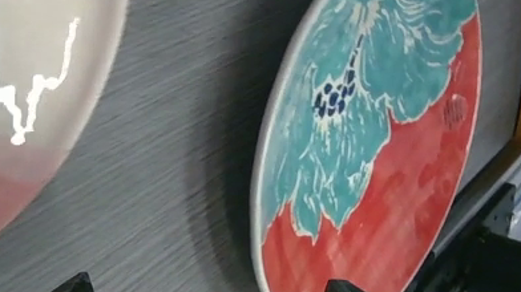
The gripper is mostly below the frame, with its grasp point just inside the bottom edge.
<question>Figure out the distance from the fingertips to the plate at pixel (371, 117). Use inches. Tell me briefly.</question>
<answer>7.0 inches, roughly.</answer>
